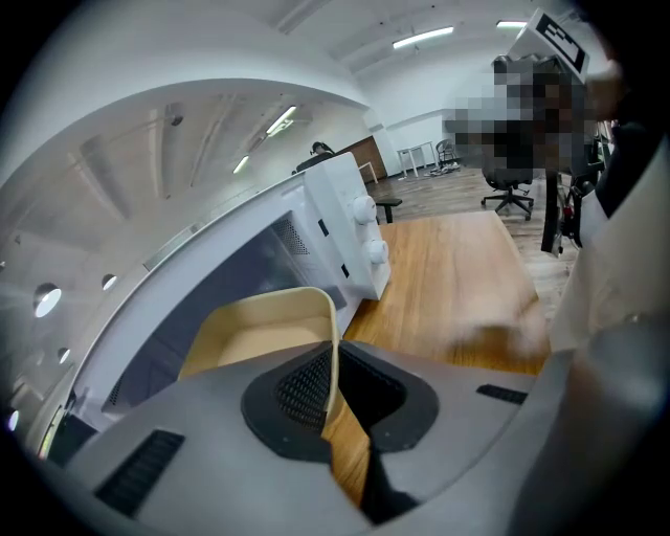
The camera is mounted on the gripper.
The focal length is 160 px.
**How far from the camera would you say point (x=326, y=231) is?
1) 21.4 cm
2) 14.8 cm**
1

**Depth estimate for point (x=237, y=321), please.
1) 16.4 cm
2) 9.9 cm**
1

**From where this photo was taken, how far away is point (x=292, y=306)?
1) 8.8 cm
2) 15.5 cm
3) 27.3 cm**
2

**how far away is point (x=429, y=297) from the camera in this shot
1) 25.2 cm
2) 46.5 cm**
1

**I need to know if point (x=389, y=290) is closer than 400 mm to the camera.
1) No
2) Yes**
2

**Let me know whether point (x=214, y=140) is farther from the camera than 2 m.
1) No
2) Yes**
2

